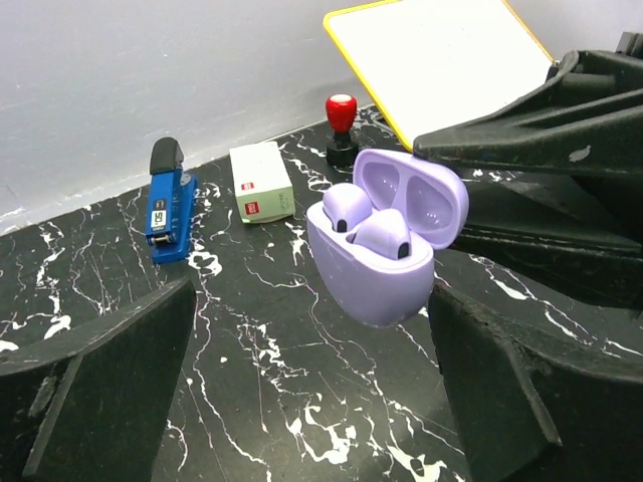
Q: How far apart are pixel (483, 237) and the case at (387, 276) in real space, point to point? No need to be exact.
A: 44 millimeters
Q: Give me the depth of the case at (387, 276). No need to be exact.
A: 102 millimeters
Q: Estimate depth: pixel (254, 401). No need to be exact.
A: 257 millimeters
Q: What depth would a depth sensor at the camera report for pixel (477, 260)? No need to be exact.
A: 337 millimeters
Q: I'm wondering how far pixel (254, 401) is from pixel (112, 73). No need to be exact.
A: 388 millimeters
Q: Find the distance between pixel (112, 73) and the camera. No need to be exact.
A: 433 millimeters
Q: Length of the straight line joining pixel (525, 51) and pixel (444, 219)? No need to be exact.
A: 561 millimeters
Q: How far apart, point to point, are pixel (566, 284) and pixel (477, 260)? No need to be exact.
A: 213 millimeters
